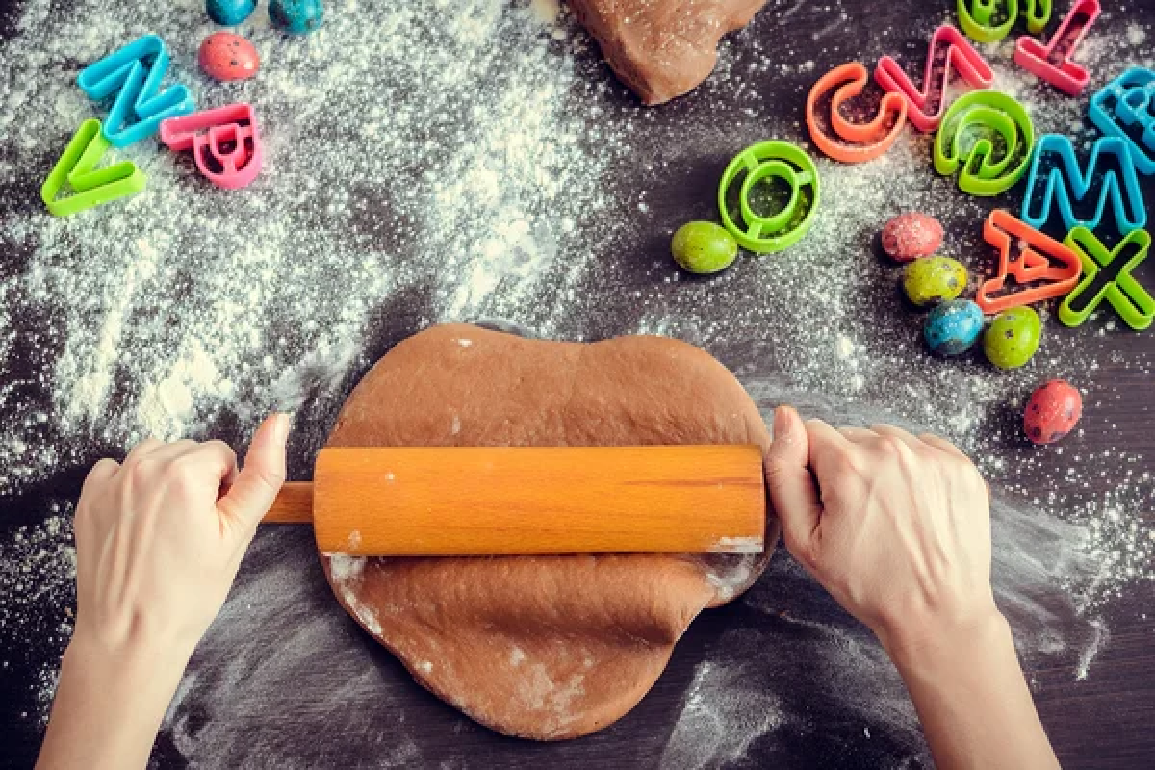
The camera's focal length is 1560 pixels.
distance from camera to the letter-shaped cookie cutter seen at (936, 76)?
878 millimetres.
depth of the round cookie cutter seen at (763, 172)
856 millimetres.
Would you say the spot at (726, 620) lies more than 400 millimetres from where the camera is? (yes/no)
Yes.
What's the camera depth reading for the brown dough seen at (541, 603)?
772 millimetres.
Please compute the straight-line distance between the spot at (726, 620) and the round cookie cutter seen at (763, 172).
245 millimetres.
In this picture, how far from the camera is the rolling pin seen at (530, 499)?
738 millimetres.
